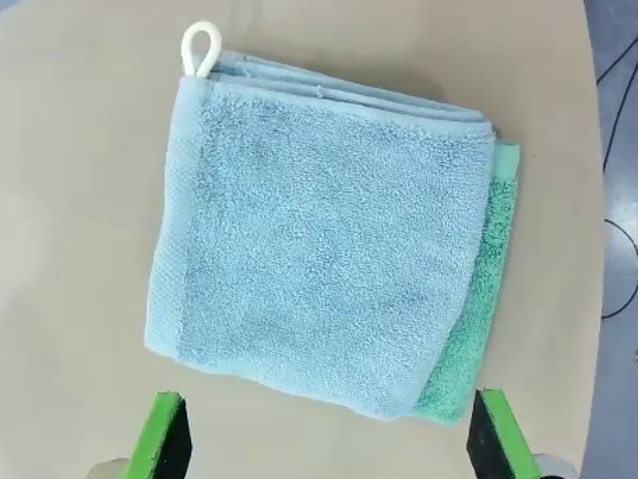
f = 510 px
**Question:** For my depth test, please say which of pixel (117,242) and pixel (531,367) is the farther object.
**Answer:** pixel (117,242)

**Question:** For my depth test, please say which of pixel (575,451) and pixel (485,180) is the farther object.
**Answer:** pixel (575,451)

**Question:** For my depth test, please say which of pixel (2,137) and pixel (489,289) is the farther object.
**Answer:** pixel (2,137)

